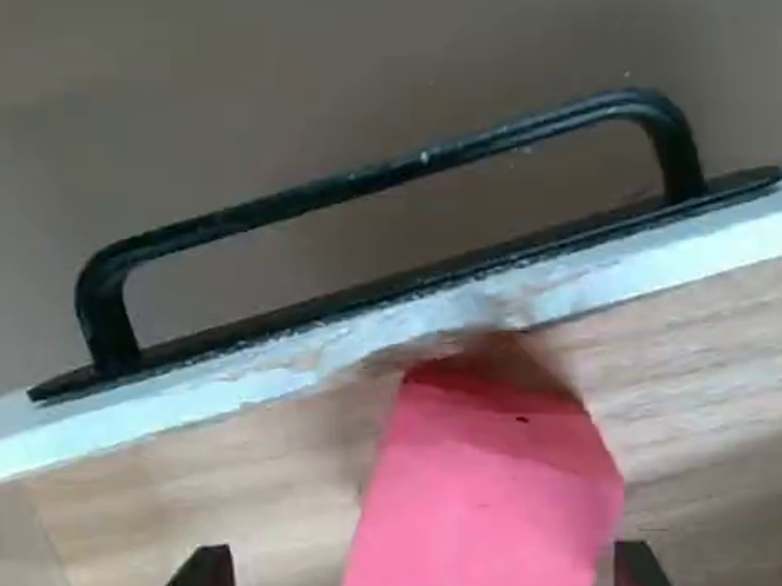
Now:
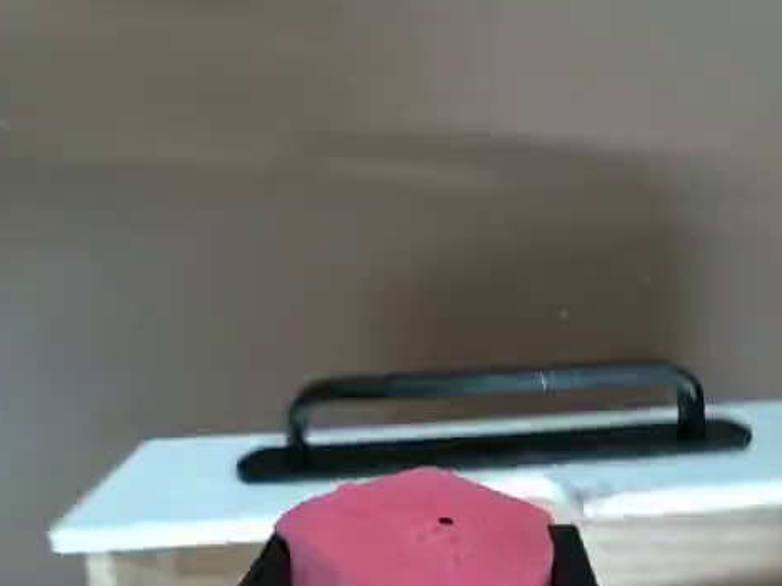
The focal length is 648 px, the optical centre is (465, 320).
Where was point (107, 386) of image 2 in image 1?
[14, 368]
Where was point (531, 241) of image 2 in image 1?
[454, 52]
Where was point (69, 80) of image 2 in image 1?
out of view
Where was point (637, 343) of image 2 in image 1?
[632, 151]
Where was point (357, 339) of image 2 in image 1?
[278, 238]
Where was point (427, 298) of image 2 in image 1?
[346, 162]
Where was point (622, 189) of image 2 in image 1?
out of view
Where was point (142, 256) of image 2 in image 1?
[1, 201]
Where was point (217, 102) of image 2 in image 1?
out of view
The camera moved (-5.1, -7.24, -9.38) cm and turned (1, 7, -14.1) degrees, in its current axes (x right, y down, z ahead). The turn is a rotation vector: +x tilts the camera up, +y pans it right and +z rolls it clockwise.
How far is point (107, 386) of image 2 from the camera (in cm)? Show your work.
Same point in image 1: (14, 368)
Lens distortion: small
With the camera's turn undone = (14, 368) rotated by (-1, -7, 14.1) degrees = (-114, 252)
Parallax in x = -114 - 107 = -221 px
Pixels from centre = -114 - 465 = -579 px
Depth = (focal length * move right - pixels from centre * move ahead) / parallax = (648 * (-5.1) - (-579) * (-9.38)) / (-221) = (-3304.8 - 5431.02) / (-221) = -8735.82 / (-221) = 39.5 cm
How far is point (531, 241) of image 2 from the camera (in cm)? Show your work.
Same point in image 1: (454, 52)
Lens distortion: small
With the camera's turn undone = (454, 52) rotated by (-1, -7, 14.1) degrees = (440, 60)
Parallax in y = 60 - 241 = -181 px
Pixels from centre = 60 - 320 = -260 px
Depth = (focal length * move down - pixels from centre * move ahead) / parallax = (648 * (-7.24) - (-260) * (-9.38)) / (-181) = (-4691.52 - 2438.8) / (-181) = -7130.32 / (-181) = 39.4 cm
